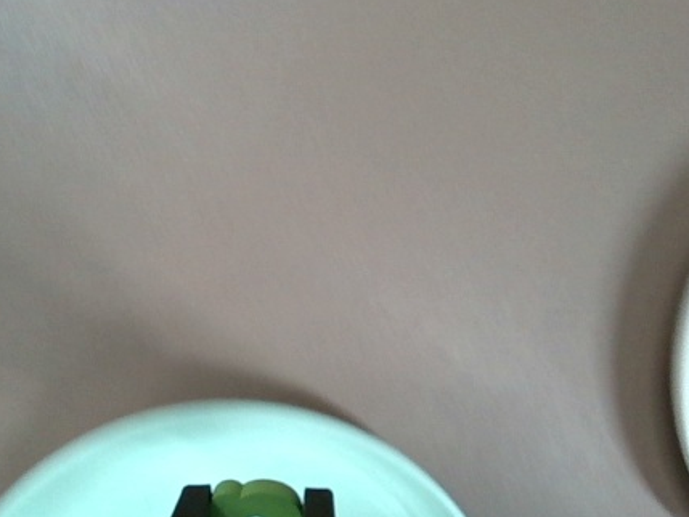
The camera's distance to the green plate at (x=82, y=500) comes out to 19.6 cm.
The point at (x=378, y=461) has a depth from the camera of 20.4 cm.
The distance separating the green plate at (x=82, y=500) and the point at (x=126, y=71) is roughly 14.6 cm.
